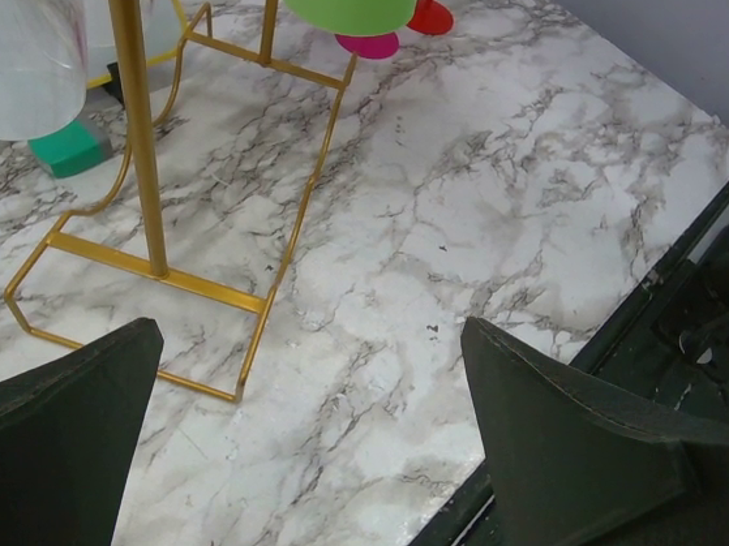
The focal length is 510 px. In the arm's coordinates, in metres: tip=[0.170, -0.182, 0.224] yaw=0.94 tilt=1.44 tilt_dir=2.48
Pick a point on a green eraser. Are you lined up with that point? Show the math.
Green eraser: pixel (78, 147)
Where the gripper would land, going straight down: (262, 471)
Gap right in the image ≈ -0.163 m
Gap up in the image ≈ 0.231 m
Image right, in the arm's axes = (cos(yaw), sin(yaw)) = (cos(0.94), sin(0.94)) = (0.590, 0.808)
Image up, in the arm's axes = (-sin(yaw), cos(yaw)) = (-0.808, 0.590)
Move = gap right · image right + gap up · image up = -0.163 · (0.590, 0.808) + 0.231 · (-0.808, 0.590) = (-0.283, 0.005) m
New position = tip + move = (0.170, -0.182) + (-0.283, 0.005) = (-0.113, -0.177) m
Length of the move = √((-0.283)² + 0.005²) = 0.283 m
Lined up (within 0.02 m)? 0.283 ≥ 0.02, so no
